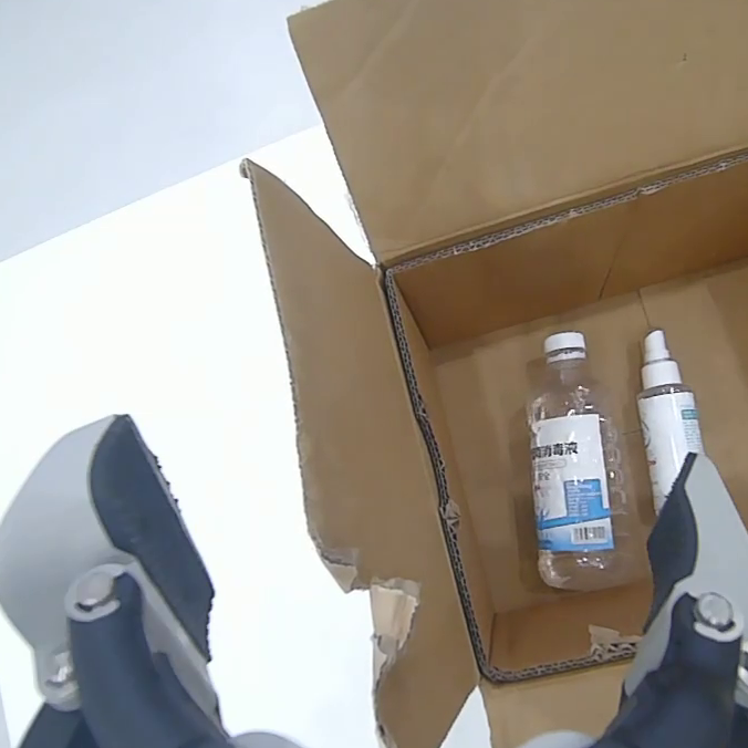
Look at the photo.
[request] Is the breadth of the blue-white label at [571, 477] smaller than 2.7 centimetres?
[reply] No.
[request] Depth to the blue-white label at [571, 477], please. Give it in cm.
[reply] 35.8 centimetres.
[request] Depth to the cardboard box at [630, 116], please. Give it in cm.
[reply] 26.2 centimetres.
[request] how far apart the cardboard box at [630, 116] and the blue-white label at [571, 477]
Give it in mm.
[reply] 214 millimetres.
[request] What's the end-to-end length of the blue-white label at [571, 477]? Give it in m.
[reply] 0.092 metres.
